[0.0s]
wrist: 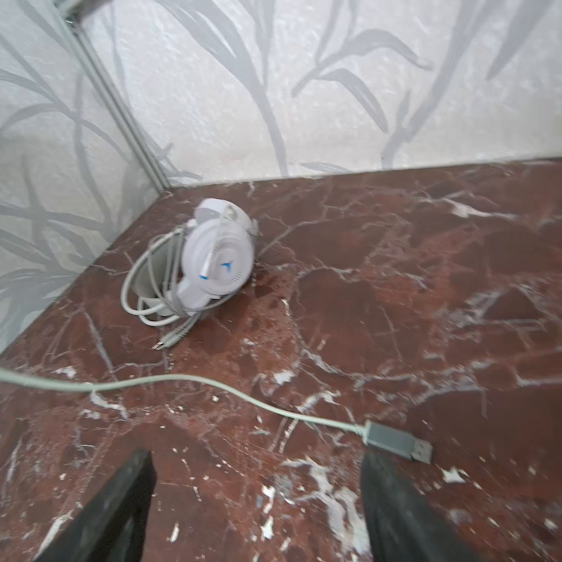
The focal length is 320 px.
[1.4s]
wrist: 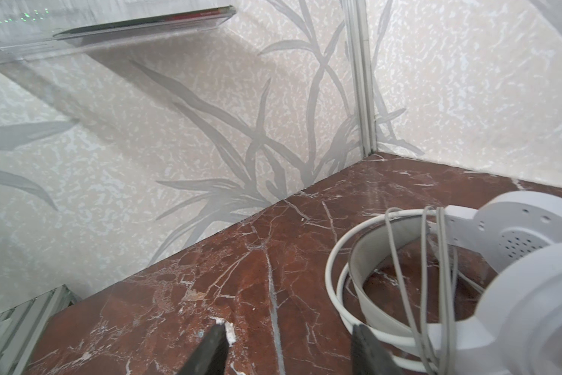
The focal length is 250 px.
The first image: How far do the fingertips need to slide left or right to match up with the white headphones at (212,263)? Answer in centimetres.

left: 4.3 cm

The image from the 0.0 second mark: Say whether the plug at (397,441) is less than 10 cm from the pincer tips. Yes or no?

no

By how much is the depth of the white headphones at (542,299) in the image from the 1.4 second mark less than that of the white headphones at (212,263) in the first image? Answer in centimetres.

24.0 cm

